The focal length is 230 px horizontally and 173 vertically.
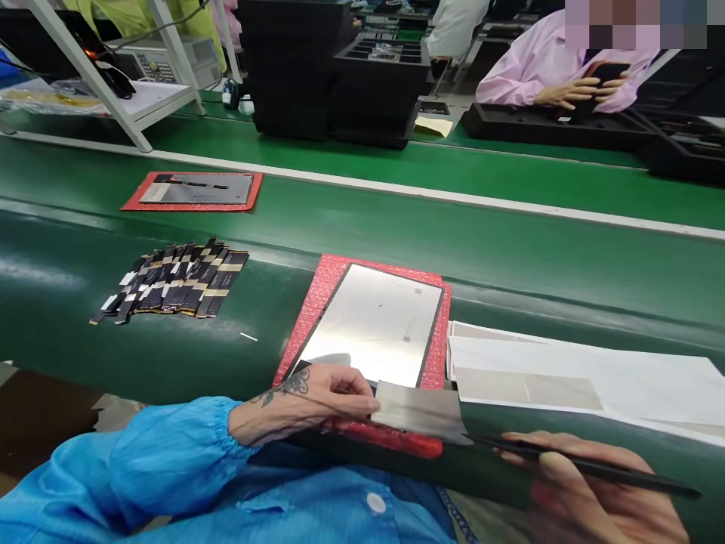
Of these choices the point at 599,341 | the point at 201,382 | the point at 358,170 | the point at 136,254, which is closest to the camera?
the point at 201,382

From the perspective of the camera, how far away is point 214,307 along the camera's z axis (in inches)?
13.14

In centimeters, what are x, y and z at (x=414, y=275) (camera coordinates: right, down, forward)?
(7.7, 0.8, 39.1)

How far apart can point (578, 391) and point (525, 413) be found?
91 millimetres

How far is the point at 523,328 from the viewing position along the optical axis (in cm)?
41.4

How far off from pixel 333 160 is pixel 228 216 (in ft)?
1.479

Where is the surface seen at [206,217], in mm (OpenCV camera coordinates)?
(-333, -154, 444)

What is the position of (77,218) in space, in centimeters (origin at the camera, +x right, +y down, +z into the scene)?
(-59.5, -14.9, 38.0)

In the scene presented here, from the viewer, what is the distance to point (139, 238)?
0.377 metres

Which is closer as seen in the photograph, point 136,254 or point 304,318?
point 304,318

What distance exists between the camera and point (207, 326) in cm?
31.6

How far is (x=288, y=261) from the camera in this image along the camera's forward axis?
40.9cm

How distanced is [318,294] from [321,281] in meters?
0.028

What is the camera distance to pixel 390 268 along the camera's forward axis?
386mm

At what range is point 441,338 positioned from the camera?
13.62 inches

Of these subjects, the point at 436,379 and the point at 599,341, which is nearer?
the point at 436,379

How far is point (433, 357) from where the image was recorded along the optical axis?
1.066 ft

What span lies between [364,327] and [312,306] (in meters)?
0.079

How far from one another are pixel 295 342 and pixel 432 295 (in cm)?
21.4

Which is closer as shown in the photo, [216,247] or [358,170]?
[216,247]

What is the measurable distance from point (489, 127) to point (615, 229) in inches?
20.04

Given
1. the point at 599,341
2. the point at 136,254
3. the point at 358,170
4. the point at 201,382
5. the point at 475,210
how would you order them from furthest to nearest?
1. the point at 358,170
2. the point at 475,210
3. the point at 599,341
4. the point at 136,254
5. the point at 201,382

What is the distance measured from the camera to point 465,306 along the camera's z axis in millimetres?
421
